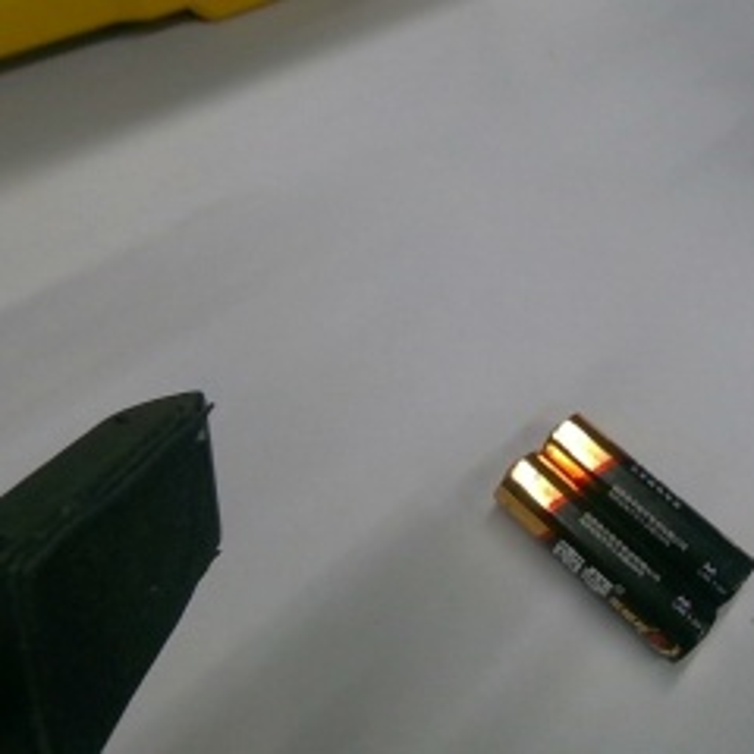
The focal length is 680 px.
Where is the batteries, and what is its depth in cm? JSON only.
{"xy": [626, 532], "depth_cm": 14.2}
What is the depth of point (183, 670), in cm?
12.7
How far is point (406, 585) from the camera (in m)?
0.14
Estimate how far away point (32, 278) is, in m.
0.17
